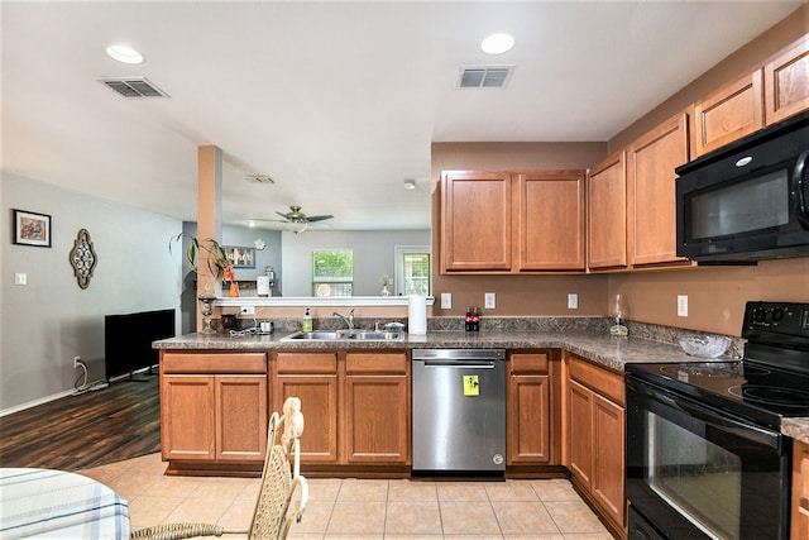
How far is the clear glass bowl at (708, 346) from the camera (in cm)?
201.6
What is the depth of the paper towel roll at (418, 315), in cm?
295.1
